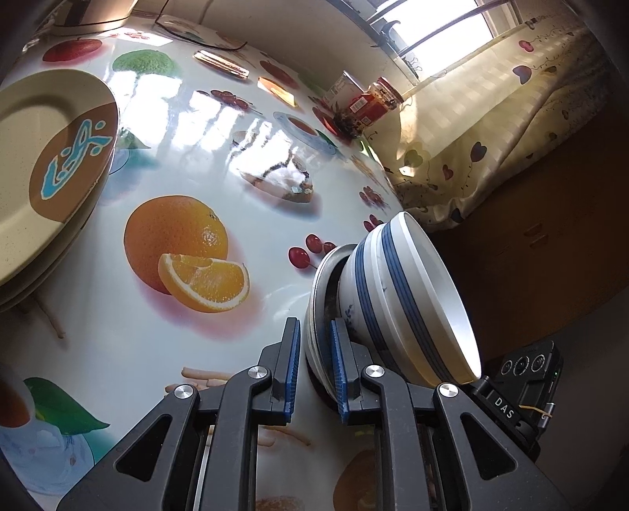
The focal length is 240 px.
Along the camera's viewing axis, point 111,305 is 8.2 cm out.
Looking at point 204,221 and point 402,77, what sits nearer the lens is point 204,221.
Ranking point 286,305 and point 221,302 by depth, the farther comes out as point 286,305.
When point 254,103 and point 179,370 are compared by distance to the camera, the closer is point 179,370.
